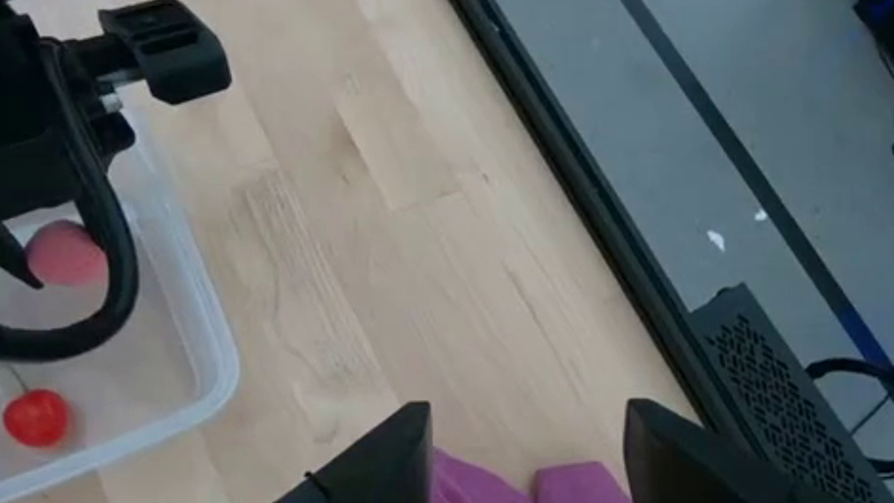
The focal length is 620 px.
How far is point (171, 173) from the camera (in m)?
0.336
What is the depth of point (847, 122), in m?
1.791
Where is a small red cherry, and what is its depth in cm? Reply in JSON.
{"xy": [33, 418], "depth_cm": 26.1}
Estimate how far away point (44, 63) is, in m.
0.174
